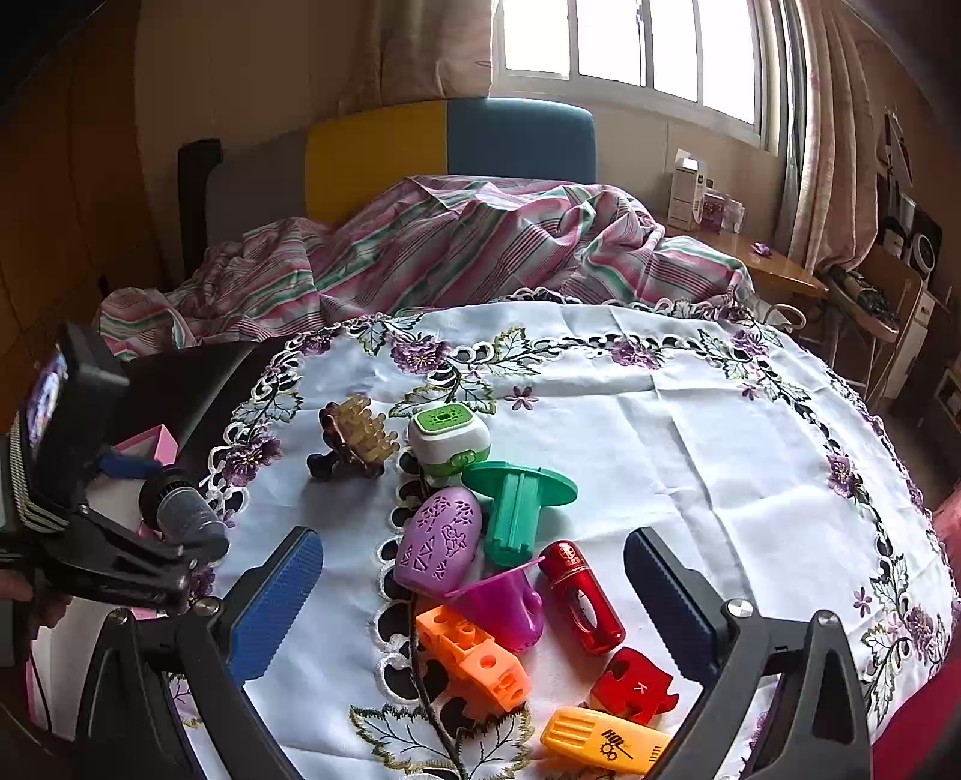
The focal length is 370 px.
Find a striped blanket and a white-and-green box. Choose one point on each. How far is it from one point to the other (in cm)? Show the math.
Striped blanket: pixel (451, 246), depth ≈ 55.0 cm
White-and-green box: pixel (448, 438), depth ≈ 23.9 cm
Difference in the image plane ≈ 29.2 cm
Depth difference = 55.0 − 23.9 = 31.1 cm
Distance = √(difference in the image plane² + depth difference²) = √(29.2² + 31.1²) = 42.7 cm
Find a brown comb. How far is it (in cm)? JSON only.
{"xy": [355, 438], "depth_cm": 24.0}
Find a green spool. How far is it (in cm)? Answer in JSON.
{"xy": [517, 510], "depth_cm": 21.1}
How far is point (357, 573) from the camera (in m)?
0.211
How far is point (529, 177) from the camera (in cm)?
75.4
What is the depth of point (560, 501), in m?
0.236
